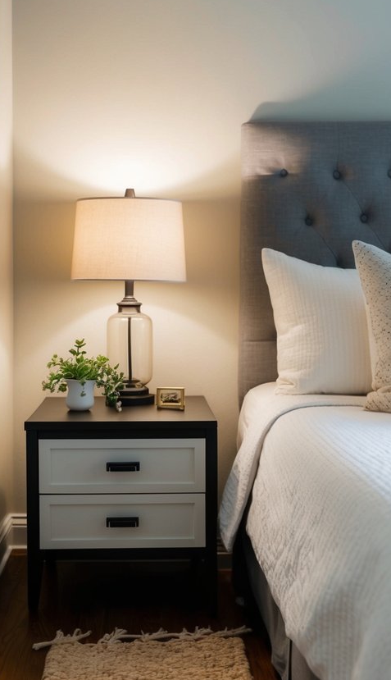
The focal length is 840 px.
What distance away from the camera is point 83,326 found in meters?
2.88

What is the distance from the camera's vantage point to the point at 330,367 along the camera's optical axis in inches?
96.3

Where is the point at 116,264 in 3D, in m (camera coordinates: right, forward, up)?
(-0.24, 2.50, 0.23)

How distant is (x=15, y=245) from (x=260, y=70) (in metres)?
1.03

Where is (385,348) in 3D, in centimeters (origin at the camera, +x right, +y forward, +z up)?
(50, 222, -2)

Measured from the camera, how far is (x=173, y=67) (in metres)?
2.79

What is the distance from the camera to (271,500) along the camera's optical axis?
2.04 m

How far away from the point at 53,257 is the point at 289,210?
81cm

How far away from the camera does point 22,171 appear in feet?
9.26

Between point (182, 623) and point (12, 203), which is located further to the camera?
point (12, 203)

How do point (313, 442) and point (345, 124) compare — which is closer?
point (313, 442)

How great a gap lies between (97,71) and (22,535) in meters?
1.59

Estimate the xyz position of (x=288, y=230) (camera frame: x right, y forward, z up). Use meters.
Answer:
(0.30, 2.71, 0.35)

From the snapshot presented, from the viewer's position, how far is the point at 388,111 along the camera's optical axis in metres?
2.84

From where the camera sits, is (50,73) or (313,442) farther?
(50,73)

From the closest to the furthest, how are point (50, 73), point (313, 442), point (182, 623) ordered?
1. point (313, 442)
2. point (182, 623)
3. point (50, 73)

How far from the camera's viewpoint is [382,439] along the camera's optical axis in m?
1.80

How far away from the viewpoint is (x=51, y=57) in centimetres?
278

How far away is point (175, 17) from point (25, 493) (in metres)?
1.71

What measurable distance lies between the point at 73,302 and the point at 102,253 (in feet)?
1.31

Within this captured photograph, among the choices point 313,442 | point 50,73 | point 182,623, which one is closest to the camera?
point 313,442

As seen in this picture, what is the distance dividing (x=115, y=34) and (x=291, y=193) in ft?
2.67

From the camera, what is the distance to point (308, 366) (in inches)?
96.8
